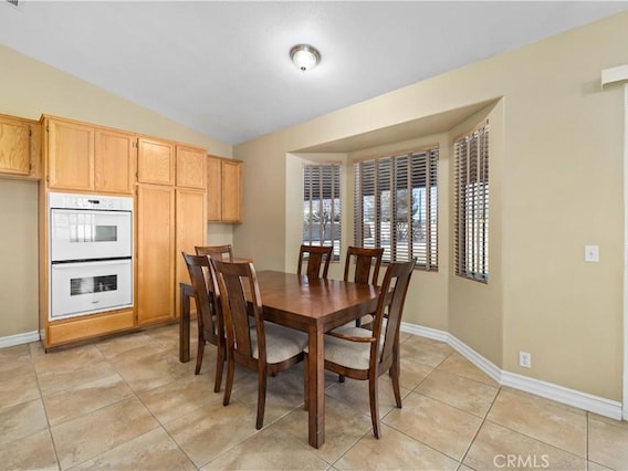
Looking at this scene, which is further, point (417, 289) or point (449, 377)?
point (417, 289)

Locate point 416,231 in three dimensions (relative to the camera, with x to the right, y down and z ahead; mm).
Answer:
(1203, -45, 3546)

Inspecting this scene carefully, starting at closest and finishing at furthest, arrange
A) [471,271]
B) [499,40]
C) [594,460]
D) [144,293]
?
1. [594,460]
2. [499,40]
3. [471,271]
4. [144,293]

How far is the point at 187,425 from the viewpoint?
6.16 ft

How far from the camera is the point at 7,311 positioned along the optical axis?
309 centimetres

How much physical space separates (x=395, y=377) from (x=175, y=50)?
11.4 ft

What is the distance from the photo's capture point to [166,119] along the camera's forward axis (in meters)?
4.22

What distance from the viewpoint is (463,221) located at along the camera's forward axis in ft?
10.0

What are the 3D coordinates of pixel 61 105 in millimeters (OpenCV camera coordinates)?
(-2875, -1476, 3337)

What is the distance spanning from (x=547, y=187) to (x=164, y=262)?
3918mm

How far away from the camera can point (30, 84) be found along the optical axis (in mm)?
3141

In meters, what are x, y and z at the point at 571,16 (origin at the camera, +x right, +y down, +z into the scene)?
(1.74, -1.48, 2.05)

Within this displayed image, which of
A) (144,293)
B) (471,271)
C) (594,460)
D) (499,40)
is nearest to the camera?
(594,460)

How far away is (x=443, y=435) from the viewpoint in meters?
1.83

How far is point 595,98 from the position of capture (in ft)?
6.78

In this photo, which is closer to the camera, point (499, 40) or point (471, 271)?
point (499, 40)

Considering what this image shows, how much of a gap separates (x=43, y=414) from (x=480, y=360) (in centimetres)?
339

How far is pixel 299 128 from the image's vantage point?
13.3 ft

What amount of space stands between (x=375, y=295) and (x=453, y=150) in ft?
6.50

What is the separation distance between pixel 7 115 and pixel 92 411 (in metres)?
2.90

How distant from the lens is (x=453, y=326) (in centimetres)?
320

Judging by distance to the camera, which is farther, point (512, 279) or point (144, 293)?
point (144, 293)

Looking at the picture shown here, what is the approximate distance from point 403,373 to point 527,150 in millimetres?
2068
